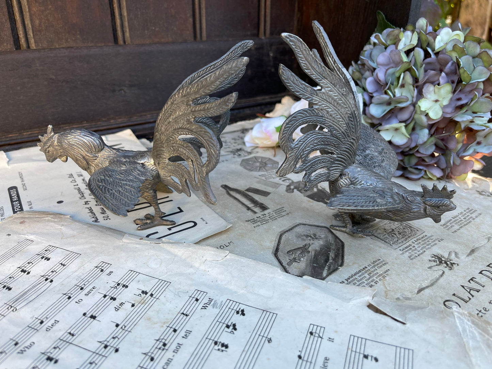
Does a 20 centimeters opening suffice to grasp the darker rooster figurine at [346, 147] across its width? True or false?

true

